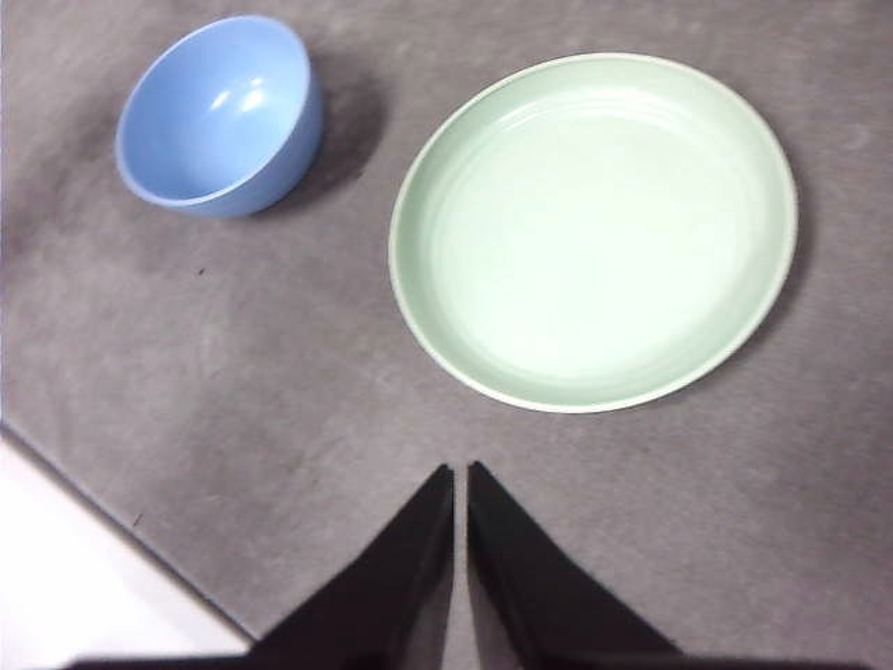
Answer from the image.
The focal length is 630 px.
Gripper-frame vertical error to the bowl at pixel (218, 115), in centimeters? Count down as positive. -5.4
After going 40 cm forward, am I still short of the plate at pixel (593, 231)? No
Camera-to-bowl range, in centimeters? 43.8
